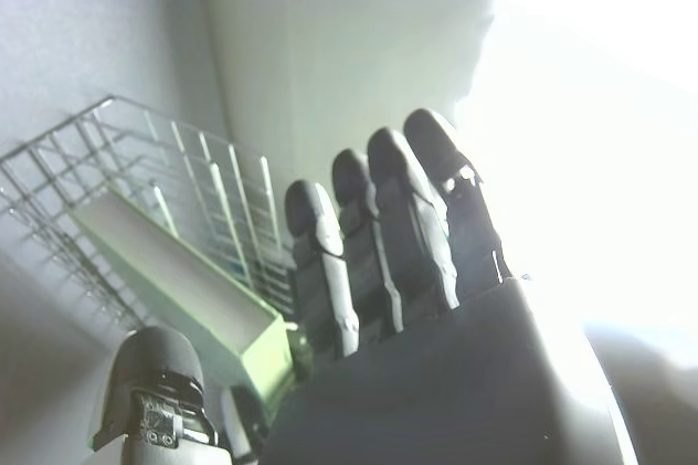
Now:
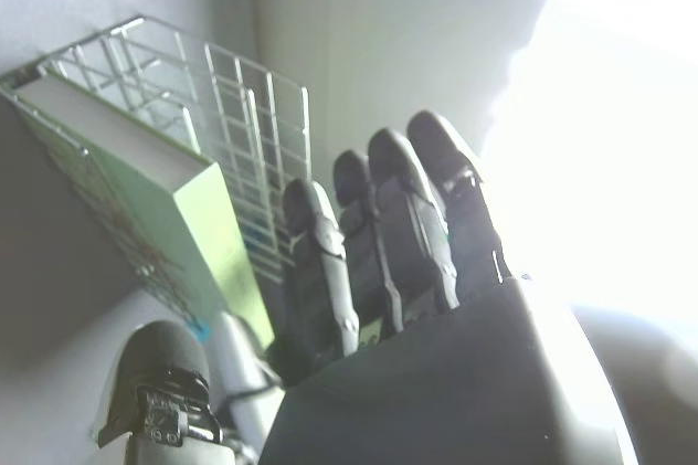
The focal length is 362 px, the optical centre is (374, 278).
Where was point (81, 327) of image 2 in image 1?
[70, 383]
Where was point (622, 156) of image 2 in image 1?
[567, 184]
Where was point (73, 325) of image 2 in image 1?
[62, 382]
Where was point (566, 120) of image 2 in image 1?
[512, 157]
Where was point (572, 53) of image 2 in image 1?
[510, 99]
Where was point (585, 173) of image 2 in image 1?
[537, 201]
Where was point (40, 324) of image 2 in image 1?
[30, 384]
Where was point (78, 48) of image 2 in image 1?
[55, 133]
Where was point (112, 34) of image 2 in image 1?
[85, 117]
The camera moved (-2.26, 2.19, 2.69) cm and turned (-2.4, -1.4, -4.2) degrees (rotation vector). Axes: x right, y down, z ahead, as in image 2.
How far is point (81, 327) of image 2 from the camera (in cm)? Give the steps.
In image 1: (70, 383)
Lens distortion: small
Without the rotation = (70, 383) rotated by (2.4, 1.4, 4.2) degrees = (82, 343)
Parallax in y = 343 - 327 = 16 px
Pixels from centre = 343 - 278 = 65 px
Depth = (focal length × move down - pixels from centre × move ahead) / parallax = (362 × 2.19 - 65 × 2.69) / 16 = (792.78 - 174.85) / 16 = 617.93 / 16 = 38.6 cm
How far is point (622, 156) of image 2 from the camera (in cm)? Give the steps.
In image 1: (567, 184)
Lens distortion: small
Without the rotation = (567, 184) rotated by (2.4, 1.4, 4.2) degrees = (588, 181)
Parallax in x = 588 - 622 = -34 px
Pixels from centre = 588 - 374 = 214 px
Depth = (focal length × move right - pixels from centre × move ahead) / parallax = (362 × (-2.26) - 214 × 2.69) / (-34) = (-818.12 - 575.66) / (-34) = -1393.78 / (-34) = 41.0 cm
